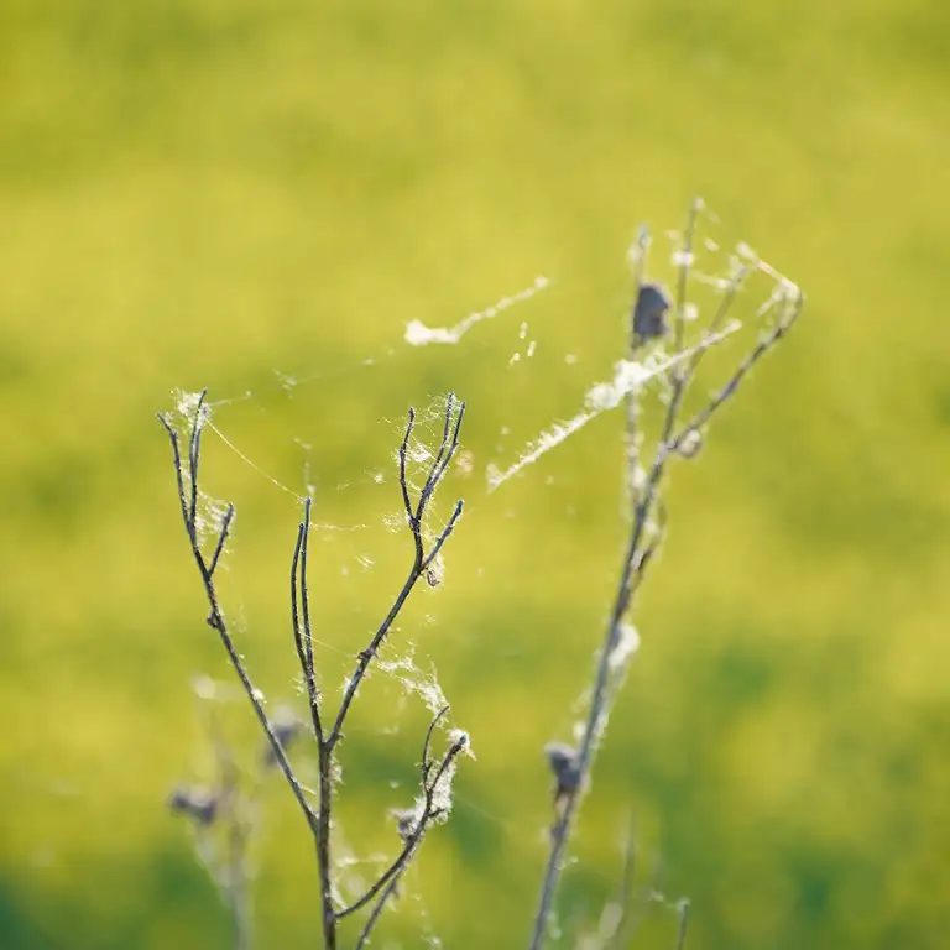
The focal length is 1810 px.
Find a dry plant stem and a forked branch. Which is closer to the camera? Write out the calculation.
Dry plant stem: at (210, 590), depth ≈ 27.1 cm
Forked branch: at (653, 505), depth ≈ 33.1 cm
Comparison: 27.1 < 33.1
Closer: dry plant stem
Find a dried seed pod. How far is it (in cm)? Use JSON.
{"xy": [563, 768], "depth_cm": 31.9}
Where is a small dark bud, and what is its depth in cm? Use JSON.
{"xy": [650, 313], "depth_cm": 33.2}
